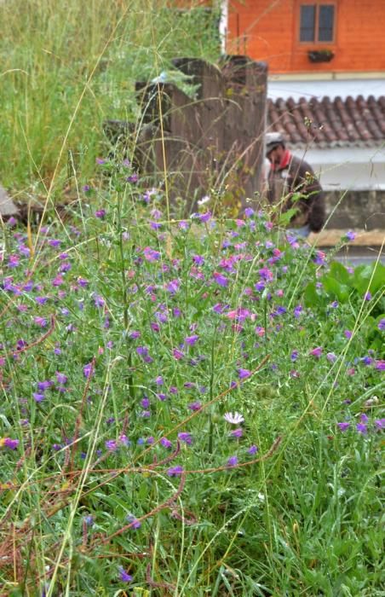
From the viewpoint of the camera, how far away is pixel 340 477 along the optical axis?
2320mm

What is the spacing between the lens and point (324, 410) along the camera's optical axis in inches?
96.8

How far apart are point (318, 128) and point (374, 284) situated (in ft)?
2.40

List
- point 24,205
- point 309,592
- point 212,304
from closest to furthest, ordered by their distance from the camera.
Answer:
point 309,592 < point 212,304 < point 24,205

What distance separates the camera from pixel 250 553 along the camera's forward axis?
2.27m

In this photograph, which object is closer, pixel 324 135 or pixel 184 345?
pixel 184 345

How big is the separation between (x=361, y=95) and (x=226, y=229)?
25133mm

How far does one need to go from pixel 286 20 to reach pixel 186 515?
1062 inches

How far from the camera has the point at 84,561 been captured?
188cm

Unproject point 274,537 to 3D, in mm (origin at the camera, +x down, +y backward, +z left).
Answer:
(486, -2162, -167)

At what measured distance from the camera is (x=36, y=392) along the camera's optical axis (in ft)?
7.91

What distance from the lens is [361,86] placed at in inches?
1121

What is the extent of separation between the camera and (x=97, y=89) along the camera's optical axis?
630cm

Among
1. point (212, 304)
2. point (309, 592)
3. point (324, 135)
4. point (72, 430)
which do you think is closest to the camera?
point (309, 592)

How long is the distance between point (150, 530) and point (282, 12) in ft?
89.1

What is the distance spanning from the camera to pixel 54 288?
319cm

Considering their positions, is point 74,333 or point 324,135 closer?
point 74,333

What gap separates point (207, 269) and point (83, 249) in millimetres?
360

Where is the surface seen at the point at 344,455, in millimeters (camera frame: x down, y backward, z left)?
(348, -2355, -337)

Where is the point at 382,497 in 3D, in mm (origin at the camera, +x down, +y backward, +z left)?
(445, -2377, -424)

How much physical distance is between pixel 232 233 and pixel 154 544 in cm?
165

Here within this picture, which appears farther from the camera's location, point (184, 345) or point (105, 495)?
point (184, 345)

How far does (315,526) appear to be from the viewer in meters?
2.22
